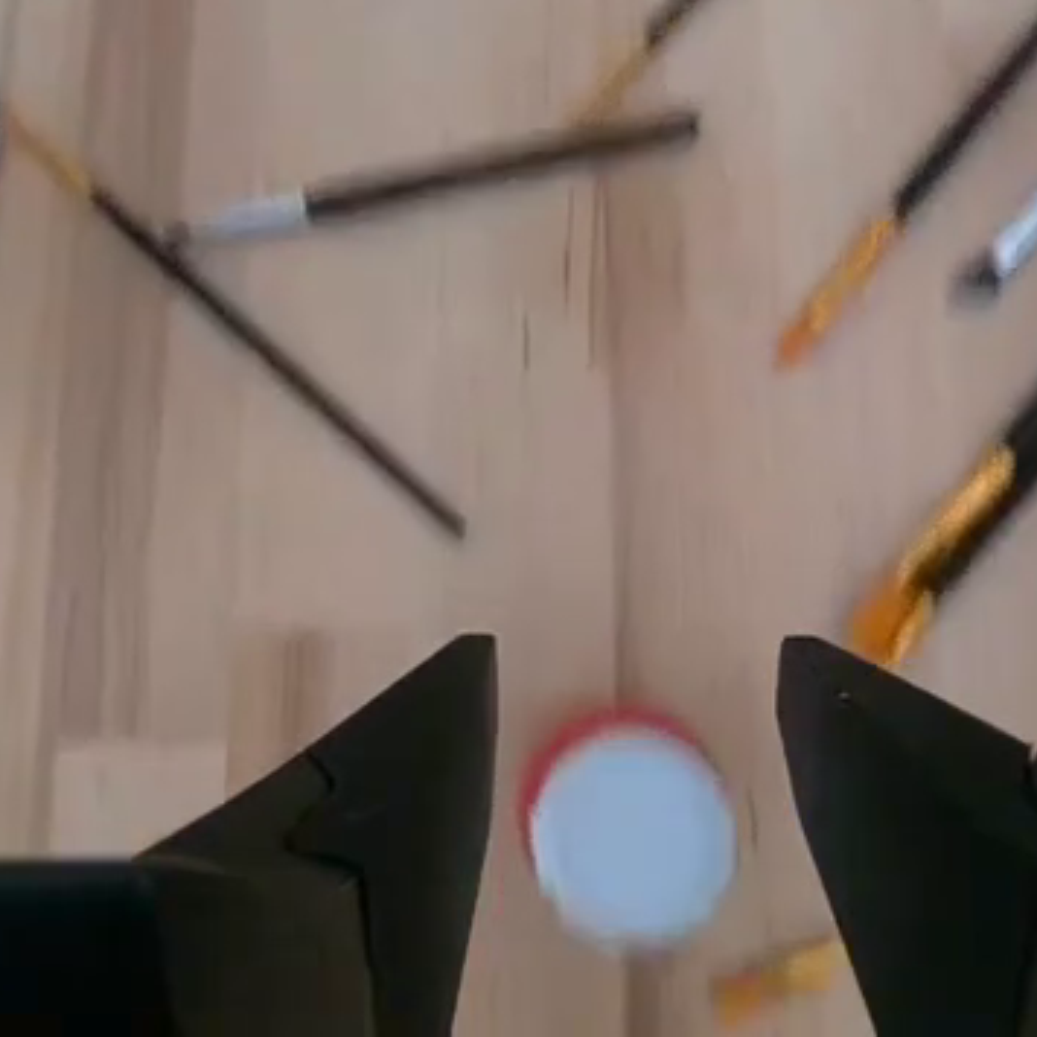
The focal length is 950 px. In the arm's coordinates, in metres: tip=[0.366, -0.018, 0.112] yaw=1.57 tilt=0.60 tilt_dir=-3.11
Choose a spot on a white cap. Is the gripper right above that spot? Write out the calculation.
White cap: at (633, 831)
Where the gripper would land: (615, 723)
Offset right in the picture ≈ -0.001 m
Offset up in the picture ≈ -0.017 m
Picture right, in the arm's axes = (cos(yaw), sin(yaw)) = (cos(1.57), sin(1.57)) = (0.001, 1.000)
Picture up, in the arm's axes = (-sin(yaw), cos(yaw)) = (-1.000, 0.001)
Move = offset right × picture right + offset up × picture up = -0.001 × (0.001, 1.000) + (-0.017) × (-1.000, 0.001) = (0.017, -0.001) m
Goal = tip + move = (0.366, -0.018) + (0.017, -0.001) = (0.383, -0.019) m
Distance to move = √(0.017² + (-0.001)²) = 0.017 m
Lined up (within 0.02 m)? 0.017 < 0.02, so yes
